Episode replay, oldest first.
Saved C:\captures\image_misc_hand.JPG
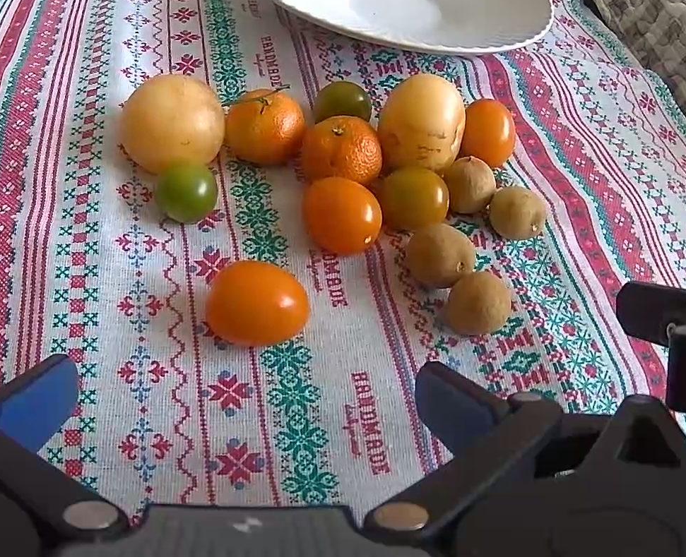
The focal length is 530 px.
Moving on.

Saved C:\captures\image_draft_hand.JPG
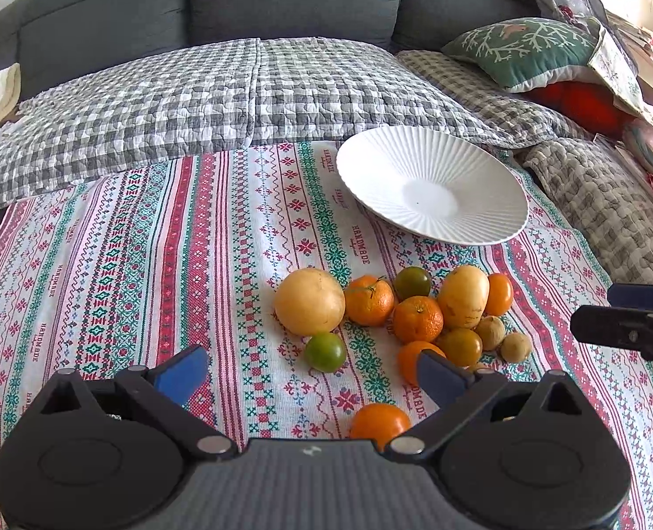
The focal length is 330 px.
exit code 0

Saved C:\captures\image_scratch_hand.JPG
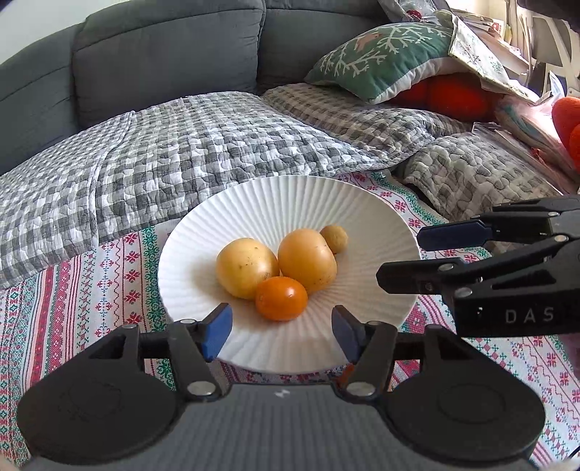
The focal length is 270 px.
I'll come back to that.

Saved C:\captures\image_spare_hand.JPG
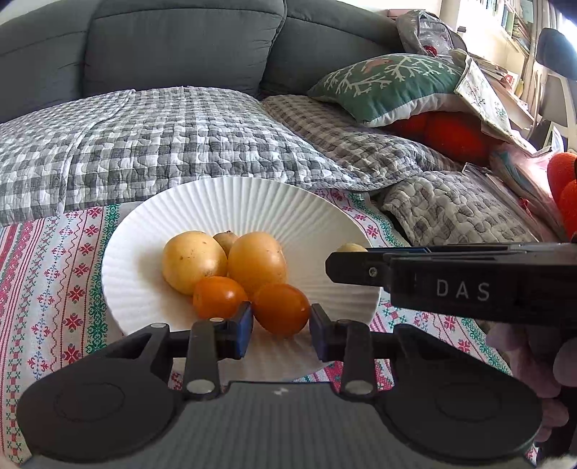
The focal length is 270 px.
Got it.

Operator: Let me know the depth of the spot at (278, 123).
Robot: 436 millimetres
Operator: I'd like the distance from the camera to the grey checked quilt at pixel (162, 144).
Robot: 289 millimetres
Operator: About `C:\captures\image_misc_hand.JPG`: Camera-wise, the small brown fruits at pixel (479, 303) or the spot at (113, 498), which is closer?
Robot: the spot at (113, 498)
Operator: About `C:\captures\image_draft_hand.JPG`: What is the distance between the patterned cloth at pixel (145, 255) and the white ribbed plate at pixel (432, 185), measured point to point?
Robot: 318 millimetres
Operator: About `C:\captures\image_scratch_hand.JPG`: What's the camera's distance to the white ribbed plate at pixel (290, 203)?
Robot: 278 millimetres
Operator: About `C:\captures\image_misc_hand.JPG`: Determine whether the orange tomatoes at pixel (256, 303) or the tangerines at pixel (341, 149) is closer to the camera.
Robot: the orange tomatoes
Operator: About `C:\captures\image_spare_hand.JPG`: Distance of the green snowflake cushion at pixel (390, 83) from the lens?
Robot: 385 millimetres
